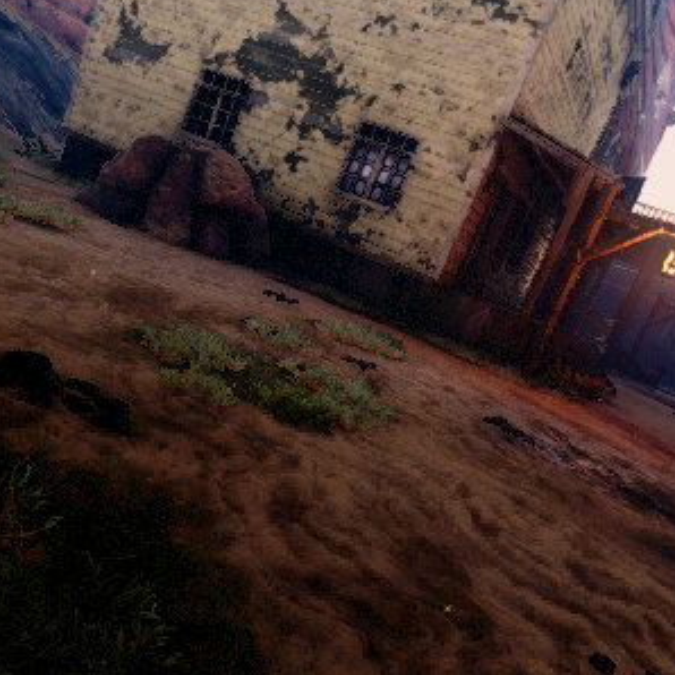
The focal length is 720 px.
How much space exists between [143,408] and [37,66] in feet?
103

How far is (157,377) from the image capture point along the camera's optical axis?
441 centimetres

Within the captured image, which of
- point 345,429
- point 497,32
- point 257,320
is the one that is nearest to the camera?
point 345,429

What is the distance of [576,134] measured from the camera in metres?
19.6

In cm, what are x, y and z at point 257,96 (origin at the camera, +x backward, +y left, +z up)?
(-1566, 174, 497)

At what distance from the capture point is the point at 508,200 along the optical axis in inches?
646

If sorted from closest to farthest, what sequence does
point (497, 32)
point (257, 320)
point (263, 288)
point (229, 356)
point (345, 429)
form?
point (345, 429)
point (229, 356)
point (257, 320)
point (263, 288)
point (497, 32)

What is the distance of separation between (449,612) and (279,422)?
2070mm

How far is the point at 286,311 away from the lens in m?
9.72

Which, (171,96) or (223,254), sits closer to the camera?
(223,254)

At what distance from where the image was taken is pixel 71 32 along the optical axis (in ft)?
131

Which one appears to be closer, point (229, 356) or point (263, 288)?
point (229, 356)

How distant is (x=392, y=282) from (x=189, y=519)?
12085 mm

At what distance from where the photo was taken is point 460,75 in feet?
46.0

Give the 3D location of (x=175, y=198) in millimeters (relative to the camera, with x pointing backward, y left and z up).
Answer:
(-12753, 2855, 2367)

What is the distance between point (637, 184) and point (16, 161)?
22.9 meters

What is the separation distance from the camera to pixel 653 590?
4.11 m

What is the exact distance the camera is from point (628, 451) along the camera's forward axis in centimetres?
956

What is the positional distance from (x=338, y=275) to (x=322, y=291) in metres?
0.94

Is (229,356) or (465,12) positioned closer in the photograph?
(229,356)

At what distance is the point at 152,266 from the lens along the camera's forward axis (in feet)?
29.7

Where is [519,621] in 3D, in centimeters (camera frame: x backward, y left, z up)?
(-296, -75, -119)

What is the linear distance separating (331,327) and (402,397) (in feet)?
7.57
